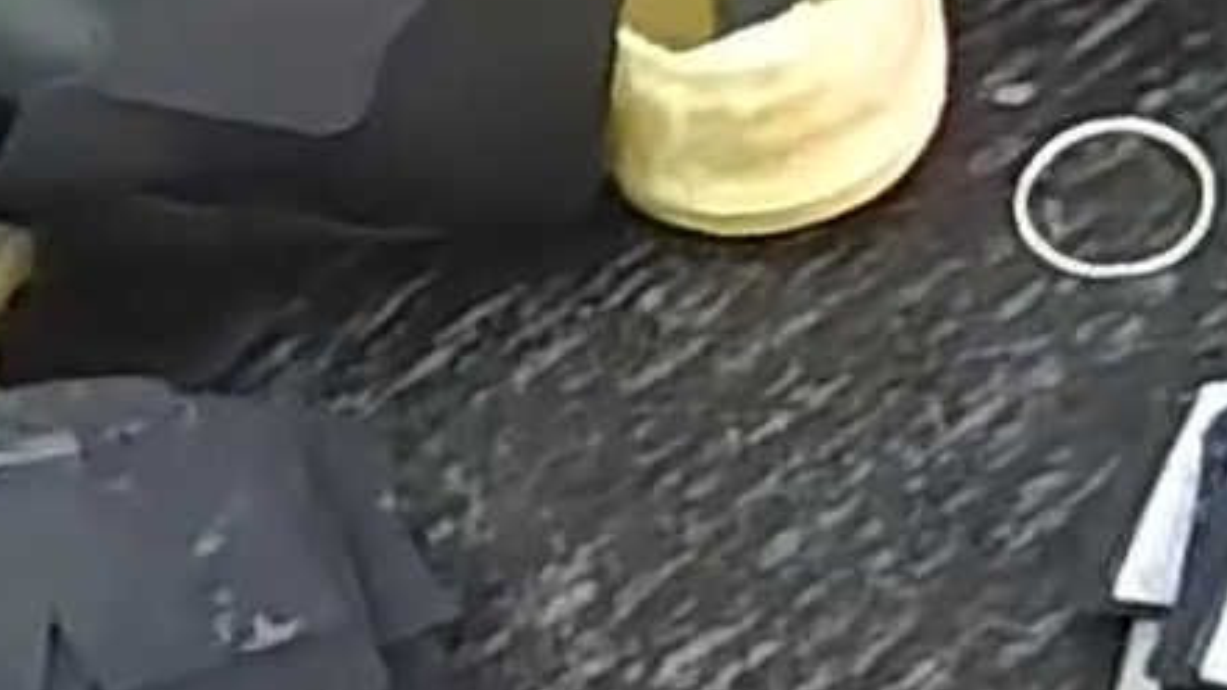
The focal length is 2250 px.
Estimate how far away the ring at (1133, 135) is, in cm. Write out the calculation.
Edge pixels: (1009, 198), (1220, 198)
True span ≈ 5.0 cm
Span in the image = 1220 − 1009 = 211 px
Distance from the camera = focal length × true span ÷ span in the image = 2250 × 5.0 ÷ 211 = 53.3 cm
